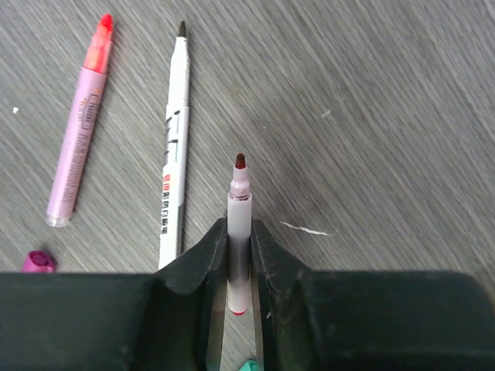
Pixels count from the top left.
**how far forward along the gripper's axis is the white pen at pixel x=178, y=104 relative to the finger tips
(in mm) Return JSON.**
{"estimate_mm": 35}

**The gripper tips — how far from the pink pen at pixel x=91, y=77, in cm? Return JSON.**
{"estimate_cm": 9.7}

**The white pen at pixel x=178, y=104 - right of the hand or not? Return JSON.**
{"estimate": false}

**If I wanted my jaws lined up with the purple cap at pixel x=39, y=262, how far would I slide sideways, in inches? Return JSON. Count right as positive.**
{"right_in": -4.2}

